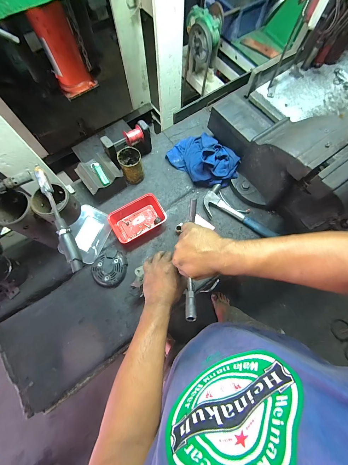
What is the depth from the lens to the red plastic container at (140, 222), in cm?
69.2
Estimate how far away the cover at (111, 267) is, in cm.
66.3
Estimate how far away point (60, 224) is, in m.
0.449
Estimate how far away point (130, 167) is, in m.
0.683
